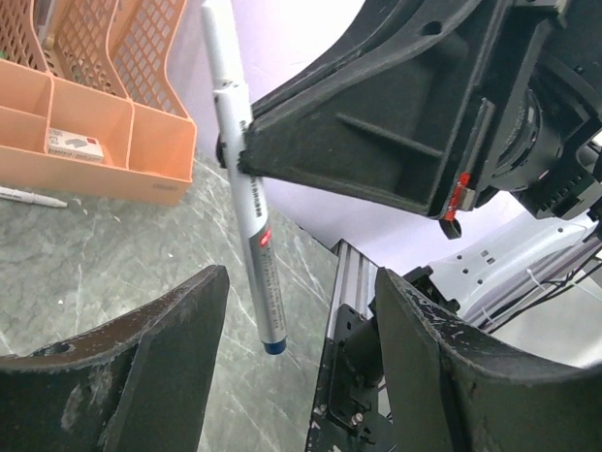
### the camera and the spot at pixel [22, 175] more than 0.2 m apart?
Yes.

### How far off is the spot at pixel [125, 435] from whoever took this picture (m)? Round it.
0.07 m.

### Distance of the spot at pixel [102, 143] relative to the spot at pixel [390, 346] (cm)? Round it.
45 cm.

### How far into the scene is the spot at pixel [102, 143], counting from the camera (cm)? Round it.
47 cm.

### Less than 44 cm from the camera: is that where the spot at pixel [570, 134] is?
Yes.

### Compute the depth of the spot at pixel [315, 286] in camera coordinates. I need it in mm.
608 mm.

